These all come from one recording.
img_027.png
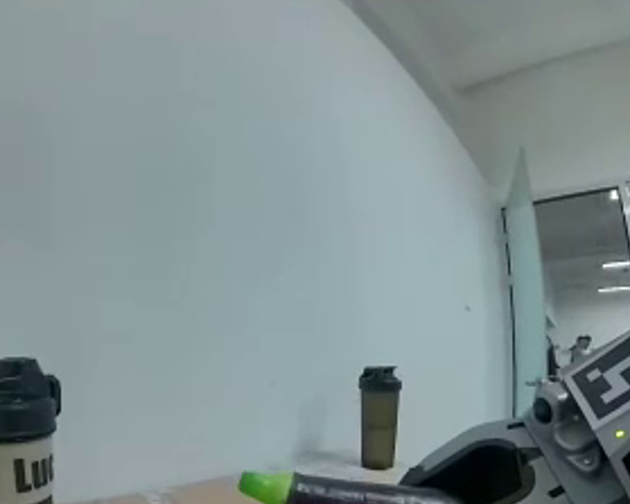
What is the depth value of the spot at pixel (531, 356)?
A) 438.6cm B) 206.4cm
B
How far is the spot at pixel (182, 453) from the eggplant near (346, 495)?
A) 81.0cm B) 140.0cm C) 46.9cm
C
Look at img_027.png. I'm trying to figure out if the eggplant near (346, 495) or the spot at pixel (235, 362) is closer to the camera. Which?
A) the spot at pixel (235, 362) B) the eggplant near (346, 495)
B
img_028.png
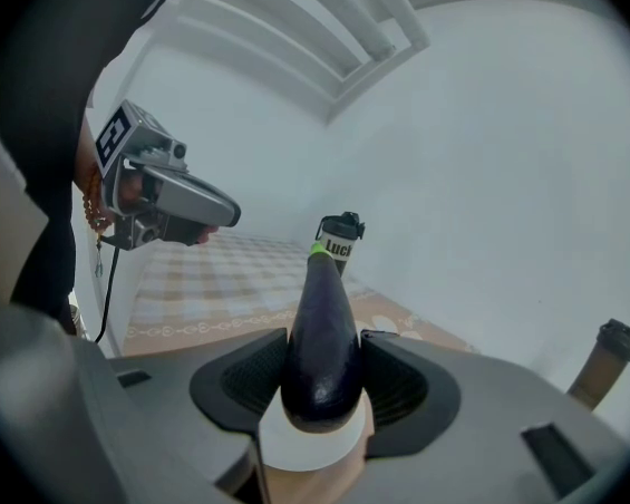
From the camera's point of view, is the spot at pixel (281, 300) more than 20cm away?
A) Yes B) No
A
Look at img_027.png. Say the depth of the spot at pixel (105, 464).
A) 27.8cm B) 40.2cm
B
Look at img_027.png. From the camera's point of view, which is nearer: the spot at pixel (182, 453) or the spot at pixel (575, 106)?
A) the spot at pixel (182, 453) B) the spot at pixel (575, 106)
A
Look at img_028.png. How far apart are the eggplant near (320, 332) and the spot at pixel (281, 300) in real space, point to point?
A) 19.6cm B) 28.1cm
B
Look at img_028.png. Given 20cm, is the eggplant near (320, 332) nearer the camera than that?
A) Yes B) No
A
